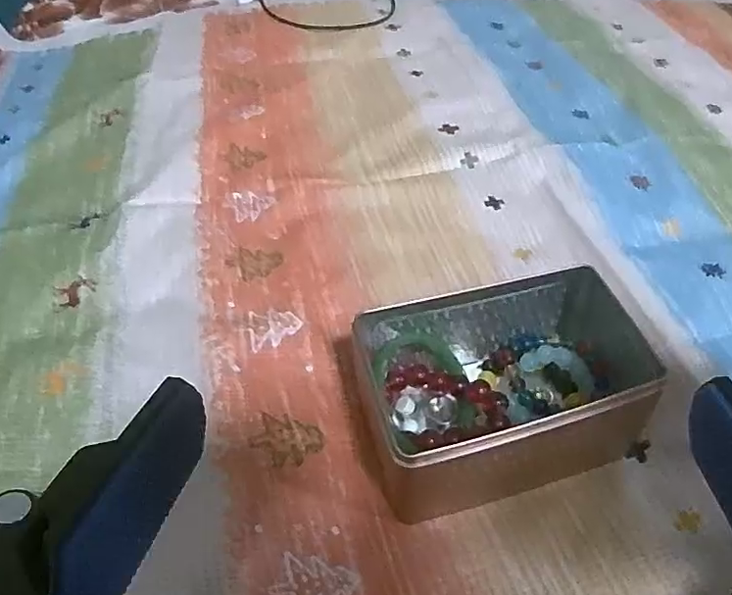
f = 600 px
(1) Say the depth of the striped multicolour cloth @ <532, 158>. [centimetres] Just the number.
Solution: 50.1
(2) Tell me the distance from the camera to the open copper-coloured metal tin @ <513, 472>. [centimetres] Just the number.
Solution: 28.1
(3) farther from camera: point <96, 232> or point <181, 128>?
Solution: point <181, 128>
